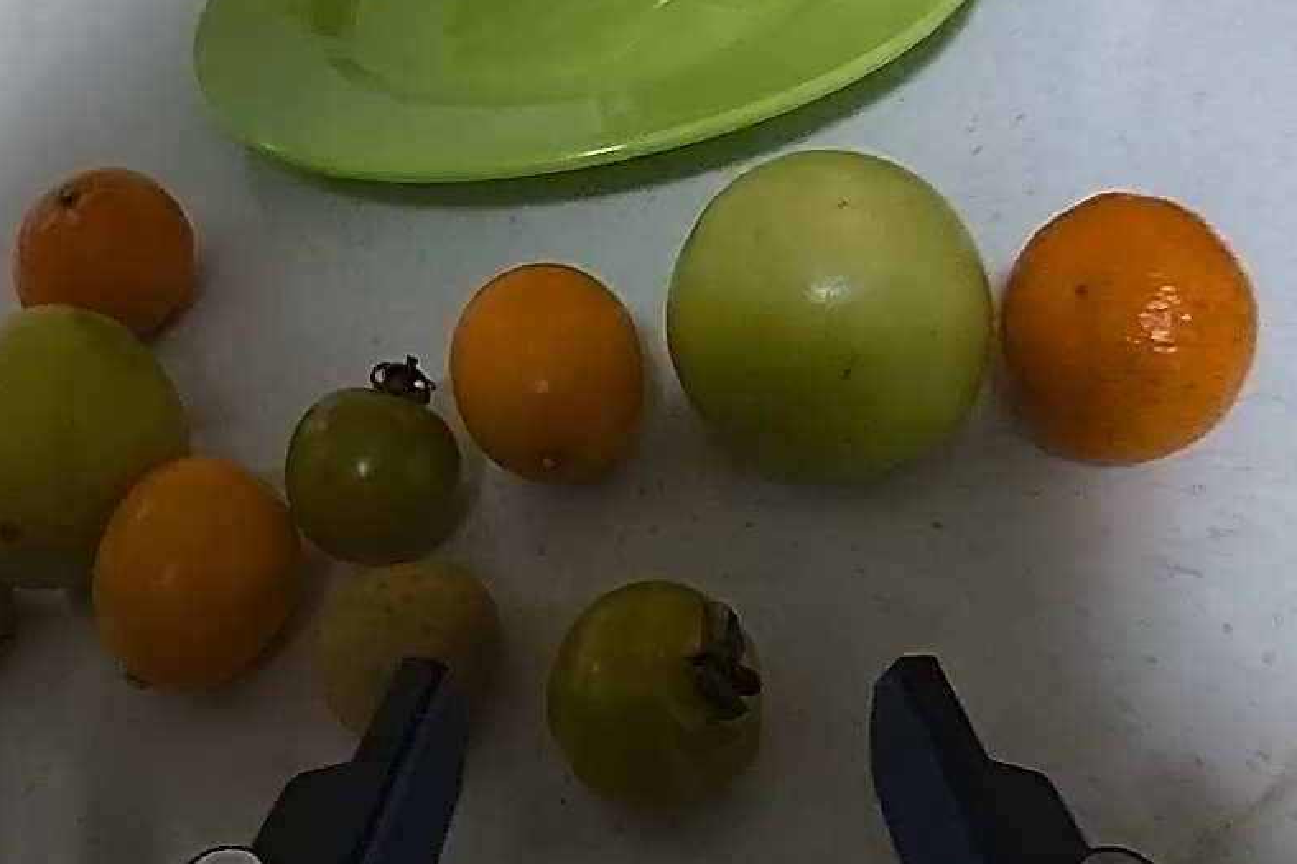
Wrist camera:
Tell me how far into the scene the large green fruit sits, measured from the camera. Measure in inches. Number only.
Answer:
5.3
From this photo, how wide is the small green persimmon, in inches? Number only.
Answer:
1.1
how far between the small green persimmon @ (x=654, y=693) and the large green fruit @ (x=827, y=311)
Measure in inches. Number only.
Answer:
2.1
